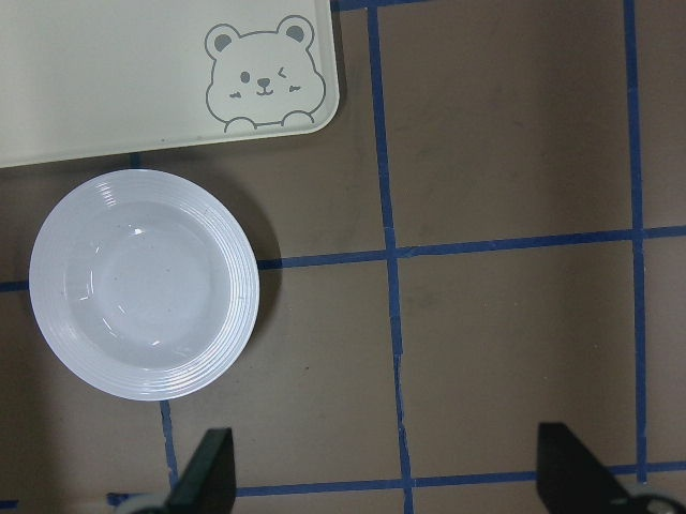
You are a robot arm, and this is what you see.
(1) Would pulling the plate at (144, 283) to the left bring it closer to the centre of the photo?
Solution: no
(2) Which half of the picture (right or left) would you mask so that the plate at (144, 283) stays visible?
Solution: right
